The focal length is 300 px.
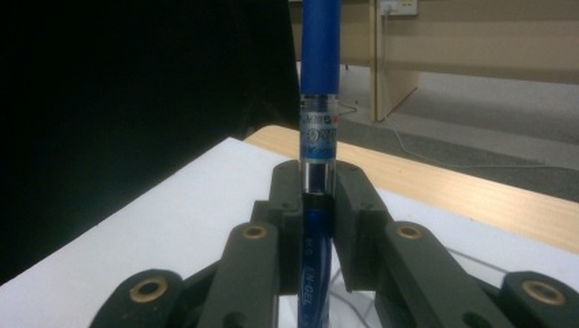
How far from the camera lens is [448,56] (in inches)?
54.02

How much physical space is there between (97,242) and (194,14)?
2.872 feet

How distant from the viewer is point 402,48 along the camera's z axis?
147.2 centimetres

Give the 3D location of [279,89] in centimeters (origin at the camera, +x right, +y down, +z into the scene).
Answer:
(-4.3, -33.1, 132.2)

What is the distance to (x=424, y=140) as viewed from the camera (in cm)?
158.6

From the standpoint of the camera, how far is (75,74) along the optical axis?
76.6cm

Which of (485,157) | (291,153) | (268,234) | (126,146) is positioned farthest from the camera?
(485,157)

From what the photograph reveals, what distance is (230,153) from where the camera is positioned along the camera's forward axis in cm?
49.3

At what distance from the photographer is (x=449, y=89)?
1998 mm

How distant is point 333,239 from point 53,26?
92.6 cm

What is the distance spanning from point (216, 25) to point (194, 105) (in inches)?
12.04

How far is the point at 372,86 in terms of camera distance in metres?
1.66

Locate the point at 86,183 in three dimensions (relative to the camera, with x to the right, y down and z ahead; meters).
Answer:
(-0.564, 0.055, 0.823)

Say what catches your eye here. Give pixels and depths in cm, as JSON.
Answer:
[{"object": "blue pen", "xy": [317, 137], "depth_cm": 8.3}]

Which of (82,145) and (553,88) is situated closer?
(82,145)

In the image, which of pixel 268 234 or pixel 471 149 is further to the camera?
pixel 471 149

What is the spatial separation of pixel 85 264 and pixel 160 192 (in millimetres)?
130

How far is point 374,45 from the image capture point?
1.50m
